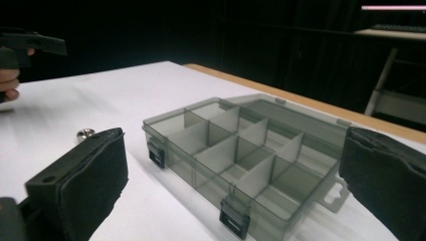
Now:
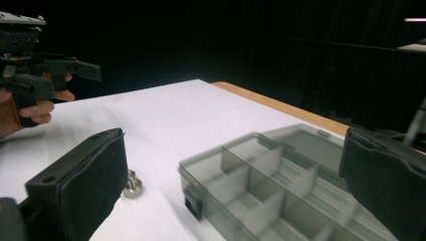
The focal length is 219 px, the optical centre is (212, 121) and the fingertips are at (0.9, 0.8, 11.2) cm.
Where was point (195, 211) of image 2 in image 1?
[158, 161]
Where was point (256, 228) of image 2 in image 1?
[211, 166]
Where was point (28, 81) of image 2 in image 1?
out of view
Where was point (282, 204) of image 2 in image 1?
[235, 150]
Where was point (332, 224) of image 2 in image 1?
[271, 156]
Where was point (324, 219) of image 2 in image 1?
[266, 154]
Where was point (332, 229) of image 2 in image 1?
[271, 159]
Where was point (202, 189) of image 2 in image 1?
[162, 138]
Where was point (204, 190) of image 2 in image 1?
[164, 138]
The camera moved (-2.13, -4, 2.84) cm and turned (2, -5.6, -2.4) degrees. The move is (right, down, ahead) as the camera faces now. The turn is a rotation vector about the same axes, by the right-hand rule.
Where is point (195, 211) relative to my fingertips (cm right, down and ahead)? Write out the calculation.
Match in image 1: (158, 161)
Lens distortion: small
Corrected for the turn = (158, 161) rotated by (-2, 5.6, 2.4) degrees = (178, 166)
Parallax in y = 166 − 211 = -45 px
Pixels from centre = 166 − 121 = 45 px
Depth = (focal length × move down − pixels from centre × move ahead) / parallax = (219 × (-4) − 45 × 2.84) / (-45) = (-876 − 127.8) / (-45) = -1003.8 / (-45) = 22.3 cm
Right of the camera = (x − centre x) × depth / focal length = (195 − 212) × 22.3 / 219 = -1.7 cm
Down from the camera = (y − centre y) × depth / focal length = (211 − 121) × 22.3 / 219 = 9.2 cm
Offset = (right, down, depth) − fingertips = (-1.7, 9.2, 22.3) − (0.9, 0.8, 11.2) = (-2.6, 8.4, 11.1) cm
Between the fingers? no
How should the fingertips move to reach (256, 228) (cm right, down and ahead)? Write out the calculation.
Match in image 1: (211, 166)
Lens distortion: small
Corrected for the turn = (211, 166) rotated by (-2, 5.6, 2.4) degrees = (230, 175)
Parallax in y = 175 − 228 = -53 px
Pixels from centre = 175 − 121 = 54 px
Depth = (focal length × move down − pixels from centre × move ahead) / parallax = (219 × (-4) − 54 × 2.84) / (-53) = (-876 − 153.36) / (-53) = -1029.36 / (-53) = 19.4 cm
Right of the camera ≈ 4.0 cm
Down from the camera ≈ 9.6 cm
Offset = (right, down, depth) − fingertips = (4.0, 9.6, 19.4) − (0.9, 0.8, 11.2) = (3.1, 8.8, 8.2) cm
Between the fingers? no
